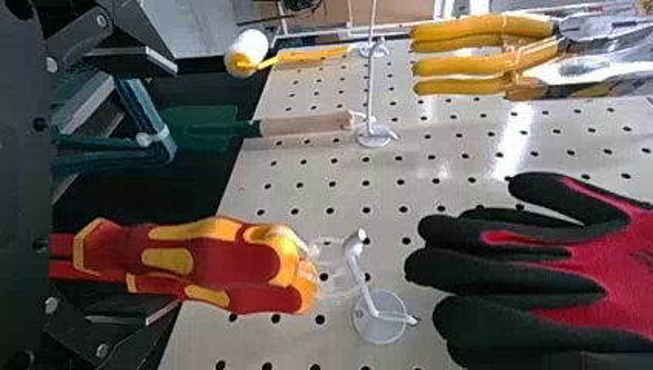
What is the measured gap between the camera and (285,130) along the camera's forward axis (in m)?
0.323

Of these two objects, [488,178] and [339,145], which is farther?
[339,145]

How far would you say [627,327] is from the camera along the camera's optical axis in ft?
0.404

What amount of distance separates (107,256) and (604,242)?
224 millimetres

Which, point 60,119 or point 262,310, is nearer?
point 262,310

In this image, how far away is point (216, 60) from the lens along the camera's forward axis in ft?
1.836

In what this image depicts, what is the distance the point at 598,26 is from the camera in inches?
8.96

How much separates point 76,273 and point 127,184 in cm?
23.9

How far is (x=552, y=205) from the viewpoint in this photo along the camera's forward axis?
0.182m

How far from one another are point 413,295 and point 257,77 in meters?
0.395

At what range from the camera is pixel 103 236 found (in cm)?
14.8

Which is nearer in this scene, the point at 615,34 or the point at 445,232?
the point at 445,232

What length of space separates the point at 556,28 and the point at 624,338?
0.209 m

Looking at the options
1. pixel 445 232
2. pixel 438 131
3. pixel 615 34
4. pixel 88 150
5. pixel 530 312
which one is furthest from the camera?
pixel 438 131

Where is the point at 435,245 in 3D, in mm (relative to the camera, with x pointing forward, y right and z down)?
(152, 47, 28)

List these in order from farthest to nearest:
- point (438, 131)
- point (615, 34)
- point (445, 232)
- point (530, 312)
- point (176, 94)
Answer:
1. point (176, 94)
2. point (438, 131)
3. point (615, 34)
4. point (445, 232)
5. point (530, 312)

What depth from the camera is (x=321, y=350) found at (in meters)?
0.200

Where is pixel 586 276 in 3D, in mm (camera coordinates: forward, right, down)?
(136, 104, 38)

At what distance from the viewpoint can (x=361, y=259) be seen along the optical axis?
0.237 m

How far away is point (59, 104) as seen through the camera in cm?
29.6

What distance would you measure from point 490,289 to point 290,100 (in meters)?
0.312

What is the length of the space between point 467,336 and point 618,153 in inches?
10.12

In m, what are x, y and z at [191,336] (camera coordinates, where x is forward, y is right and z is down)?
(0.214, -0.090, 0.099)
